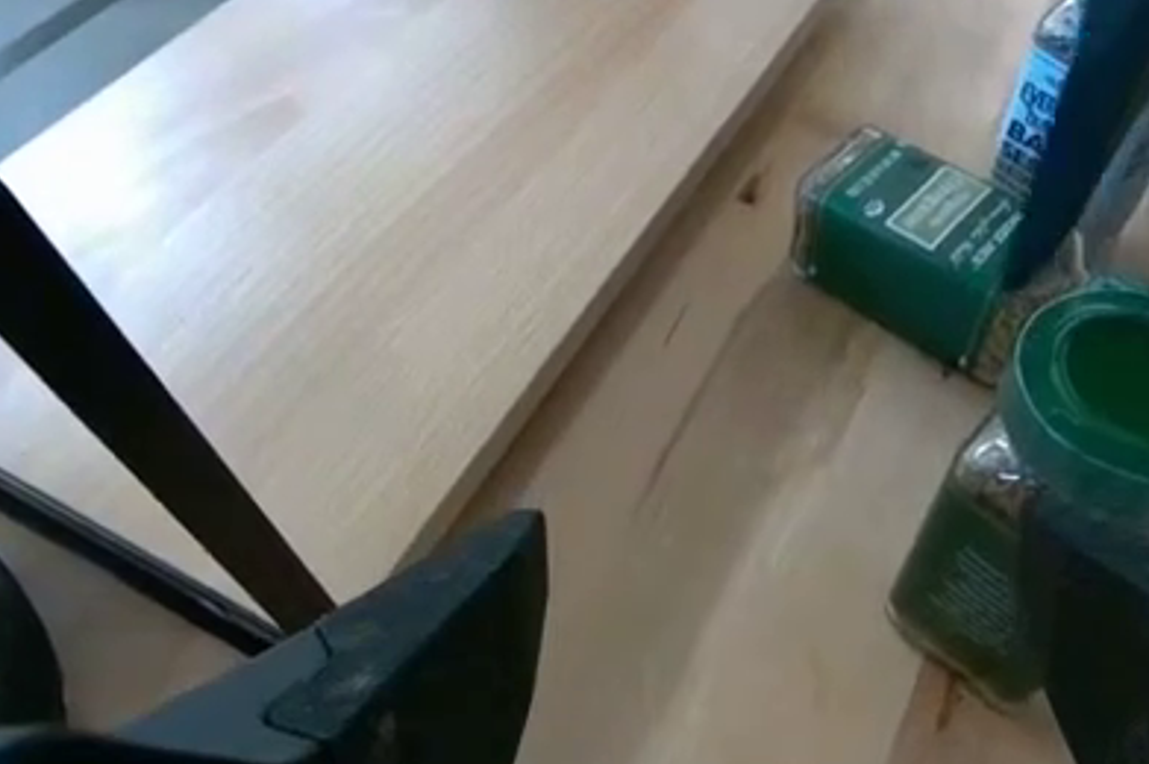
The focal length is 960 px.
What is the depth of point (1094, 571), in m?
0.088
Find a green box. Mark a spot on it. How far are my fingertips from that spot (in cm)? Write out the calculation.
Where the fingertips would meet: pixel (773, 549), depth ≈ 11.0 cm
Green box: pixel (912, 242), depth ≈ 28.4 cm
Forward = object depth - fingertip depth = 28.4 - 11.0 = 17.4 cm
Right of the fingertips ≈ 5.8 cm
Down from the fingertips ≈ -6.1 cm
Total distance = sqrt(forward^2 + right^2 + down^2) = sqrt(17.4^2 + 5.8^2 + (-6.1)^2) = 19.3 cm
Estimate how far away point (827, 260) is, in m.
0.311
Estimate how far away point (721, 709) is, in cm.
24.2
